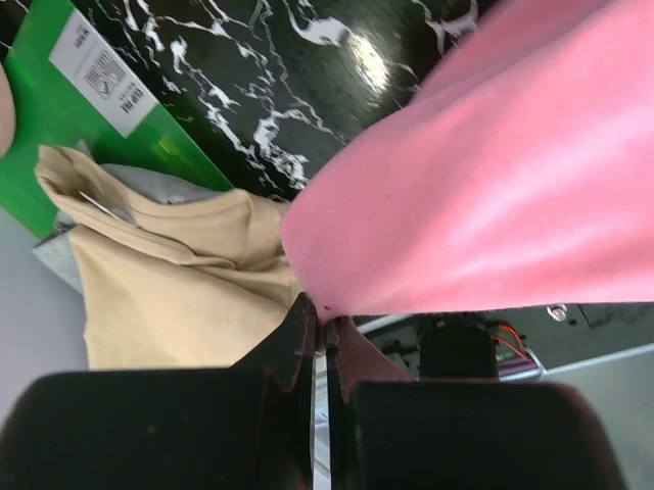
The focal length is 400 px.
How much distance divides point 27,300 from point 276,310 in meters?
0.268

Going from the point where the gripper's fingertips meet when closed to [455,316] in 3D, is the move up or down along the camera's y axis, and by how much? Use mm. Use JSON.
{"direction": "down", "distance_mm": 38}

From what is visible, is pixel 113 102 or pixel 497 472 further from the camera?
pixel 113 102

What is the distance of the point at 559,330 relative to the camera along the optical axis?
33.2cm

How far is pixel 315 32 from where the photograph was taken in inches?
9.57

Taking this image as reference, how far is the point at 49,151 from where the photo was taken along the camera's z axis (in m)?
0.287

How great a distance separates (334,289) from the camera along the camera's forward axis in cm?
12.7

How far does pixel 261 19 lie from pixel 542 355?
0.349 m

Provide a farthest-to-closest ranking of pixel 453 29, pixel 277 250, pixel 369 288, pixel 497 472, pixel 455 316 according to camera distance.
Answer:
pixel 455 316, pixel 277 250, pixel 453 29, pixel 369 288, pixel 497 472

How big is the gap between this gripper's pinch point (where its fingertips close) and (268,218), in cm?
15.5

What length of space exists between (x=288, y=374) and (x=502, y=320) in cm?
31.2

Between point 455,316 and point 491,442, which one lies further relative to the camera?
point 455,316

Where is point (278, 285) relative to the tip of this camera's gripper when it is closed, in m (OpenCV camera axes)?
(-0.035, 0.008, 0.146)

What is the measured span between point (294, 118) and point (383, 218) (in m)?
0.181

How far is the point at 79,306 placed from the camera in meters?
0.415

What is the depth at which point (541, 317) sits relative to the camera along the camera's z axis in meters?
0.329

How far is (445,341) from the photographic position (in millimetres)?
319

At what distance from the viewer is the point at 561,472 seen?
0.094 feet

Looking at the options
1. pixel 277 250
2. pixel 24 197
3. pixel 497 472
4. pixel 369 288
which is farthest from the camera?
pixel 24 197

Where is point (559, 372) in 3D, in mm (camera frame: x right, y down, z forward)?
(208, 111, 355)

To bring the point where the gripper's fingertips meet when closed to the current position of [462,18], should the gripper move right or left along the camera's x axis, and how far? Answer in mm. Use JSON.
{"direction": "right", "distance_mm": 77}

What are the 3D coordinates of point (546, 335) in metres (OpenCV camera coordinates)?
(0.186, 0.074, 0.338)

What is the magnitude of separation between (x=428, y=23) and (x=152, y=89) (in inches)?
7.73

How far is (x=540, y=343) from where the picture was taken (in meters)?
0.345

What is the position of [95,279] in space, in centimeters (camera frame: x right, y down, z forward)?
(-20.3, 2.6, 34.4)

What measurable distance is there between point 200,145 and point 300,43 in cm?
11.2

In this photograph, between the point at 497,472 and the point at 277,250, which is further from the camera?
the point at 277,250
